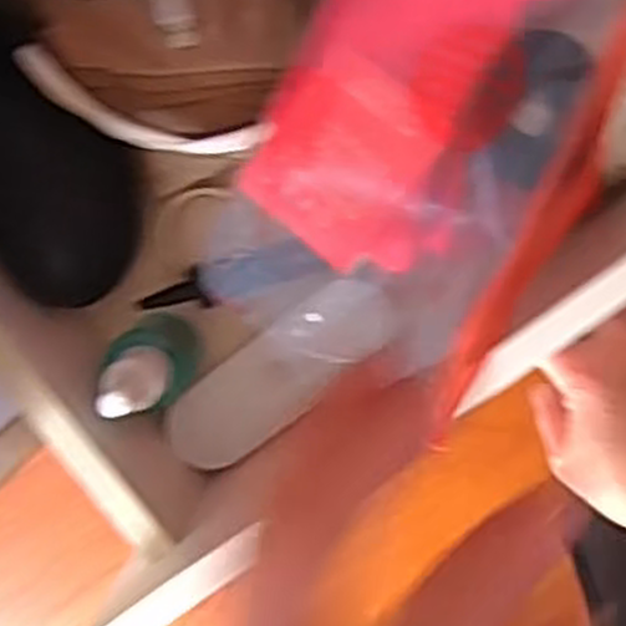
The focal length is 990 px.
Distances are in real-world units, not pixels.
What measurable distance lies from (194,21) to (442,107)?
0.131 meters

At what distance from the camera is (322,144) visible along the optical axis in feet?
1.458

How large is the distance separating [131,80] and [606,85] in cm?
22.7

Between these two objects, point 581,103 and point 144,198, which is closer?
point 581,103

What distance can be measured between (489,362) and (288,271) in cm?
11.4

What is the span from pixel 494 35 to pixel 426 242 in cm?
9.6

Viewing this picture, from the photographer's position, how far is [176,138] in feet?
1.581

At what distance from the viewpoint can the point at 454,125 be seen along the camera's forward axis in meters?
0.422

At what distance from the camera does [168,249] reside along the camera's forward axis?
53.4 centimetres

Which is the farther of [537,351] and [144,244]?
[144,244]

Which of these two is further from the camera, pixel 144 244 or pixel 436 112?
pixel 144 244

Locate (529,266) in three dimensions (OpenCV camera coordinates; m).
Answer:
(0.089, -0.019, 0.400)

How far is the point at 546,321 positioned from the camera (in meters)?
0.412

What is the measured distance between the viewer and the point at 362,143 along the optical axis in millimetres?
437

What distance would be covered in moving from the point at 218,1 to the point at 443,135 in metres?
0.133

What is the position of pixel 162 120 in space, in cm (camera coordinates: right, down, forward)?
(-7.2, -9.4, 48.5)

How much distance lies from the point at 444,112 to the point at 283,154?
7.9 cm

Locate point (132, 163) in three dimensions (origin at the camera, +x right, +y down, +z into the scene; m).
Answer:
(-0.089, -0.076, 0.509)

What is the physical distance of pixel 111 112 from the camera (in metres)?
0.479

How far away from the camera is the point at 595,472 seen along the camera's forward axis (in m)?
0.434

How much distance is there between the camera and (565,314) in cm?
41.1
